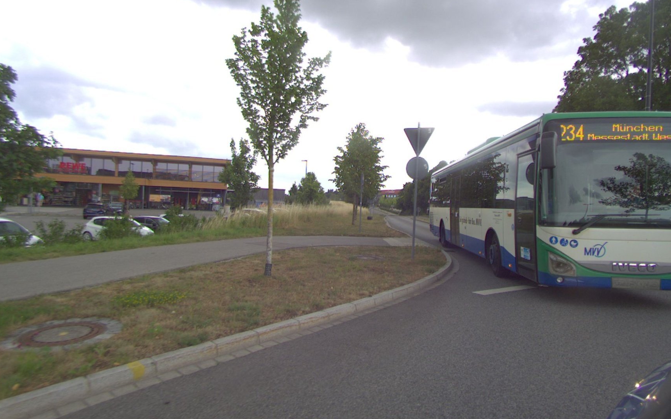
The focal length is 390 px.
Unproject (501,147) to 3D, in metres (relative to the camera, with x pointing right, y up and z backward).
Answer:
(3.54, 1.28, -8.32)

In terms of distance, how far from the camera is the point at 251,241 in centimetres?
1295

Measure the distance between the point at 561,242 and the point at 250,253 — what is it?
6.95m

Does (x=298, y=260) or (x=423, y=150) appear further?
(x=423, y=150)

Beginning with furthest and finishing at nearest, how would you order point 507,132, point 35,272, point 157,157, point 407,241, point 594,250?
point 157,157 → point 407,241 → point 507,132 → point 35,272 → point 594,250

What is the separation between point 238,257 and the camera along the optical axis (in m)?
9.32

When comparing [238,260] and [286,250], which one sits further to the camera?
[286,250]

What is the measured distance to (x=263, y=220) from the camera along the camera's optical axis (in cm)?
1781

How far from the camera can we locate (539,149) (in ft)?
20.6

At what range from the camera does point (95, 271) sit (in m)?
6.90

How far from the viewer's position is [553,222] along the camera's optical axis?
19.8 feet

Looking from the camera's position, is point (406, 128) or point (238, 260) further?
point (406, 128)

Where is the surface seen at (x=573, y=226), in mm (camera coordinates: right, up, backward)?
(3844, -257, -6346)

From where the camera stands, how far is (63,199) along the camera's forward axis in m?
53.4

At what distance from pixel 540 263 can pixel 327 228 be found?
1338 cm

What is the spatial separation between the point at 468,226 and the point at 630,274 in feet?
17.0

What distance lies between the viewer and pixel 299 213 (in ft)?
73.4

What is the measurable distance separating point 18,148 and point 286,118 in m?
9.47

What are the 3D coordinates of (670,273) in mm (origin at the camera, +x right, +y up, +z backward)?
(4861, -893, -5763)

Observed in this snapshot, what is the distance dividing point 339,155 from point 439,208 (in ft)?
31.0

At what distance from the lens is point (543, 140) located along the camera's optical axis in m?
5.70

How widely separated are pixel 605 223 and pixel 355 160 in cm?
1832

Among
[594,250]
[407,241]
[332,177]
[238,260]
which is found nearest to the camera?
[594,250]
